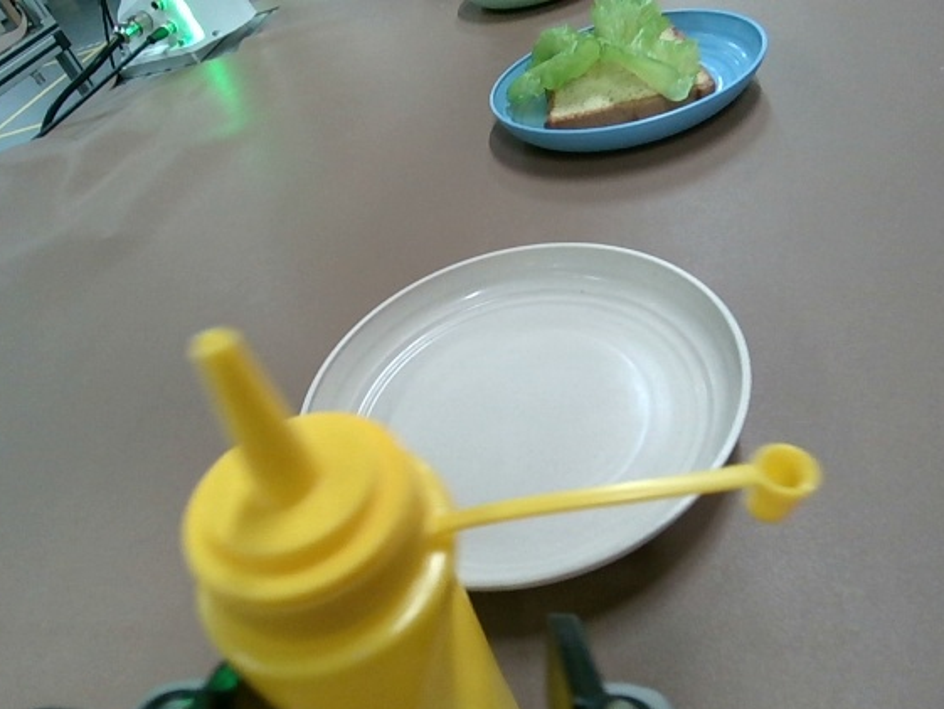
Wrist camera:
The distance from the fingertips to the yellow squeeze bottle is 72 mm.
